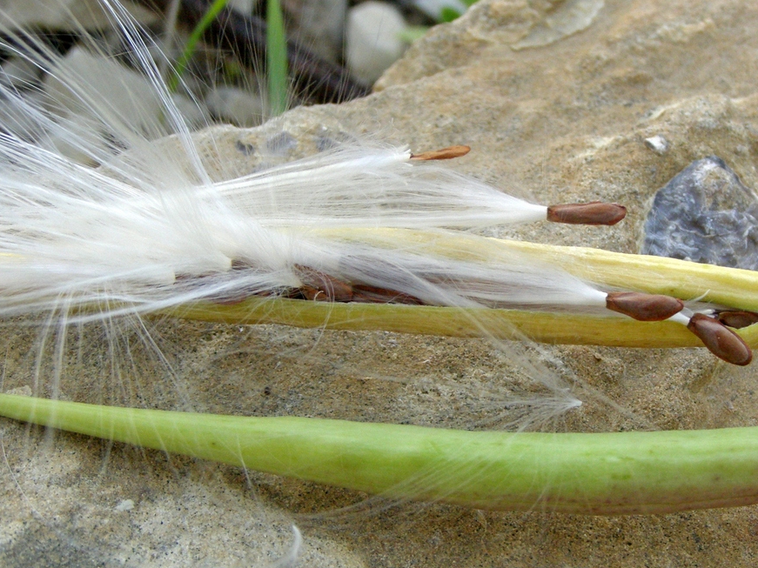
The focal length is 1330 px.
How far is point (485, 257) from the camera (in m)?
0.11
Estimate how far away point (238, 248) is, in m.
0.11
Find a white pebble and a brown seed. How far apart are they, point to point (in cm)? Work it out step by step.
White pebble: at (373, 38), depth ~ 19.8 cm
Brown seed: at (586, 214), depth ~ 11.1 cm
Offset in the image plane ~ 4.0 cm
Depth offset = 19.8 - 11.1 = 8.7 cm
Straight-line distance = sqrt(offset in the image plane**2 + depth offset**2) = sqrt(4.0**2 + 8.7**2) = 9.6 cm
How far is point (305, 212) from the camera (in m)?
0.12
